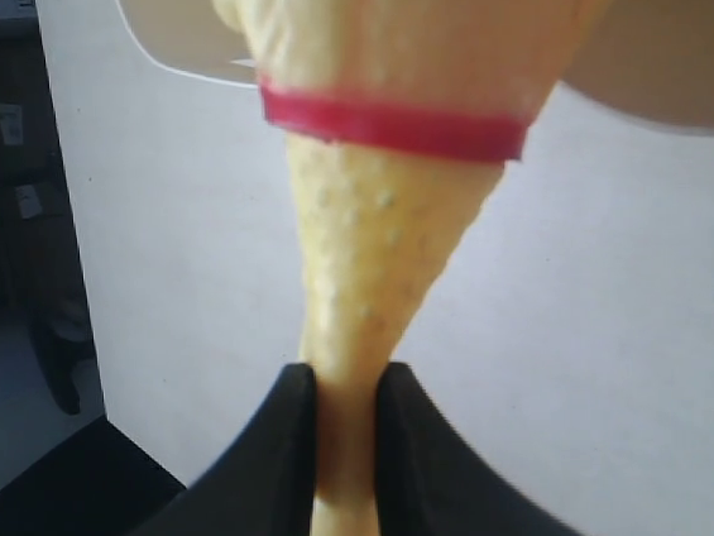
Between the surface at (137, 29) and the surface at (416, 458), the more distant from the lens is the surface at (137, 29).
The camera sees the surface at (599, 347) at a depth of 31.7 cm.
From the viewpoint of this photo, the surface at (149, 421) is 81.1 cm away.
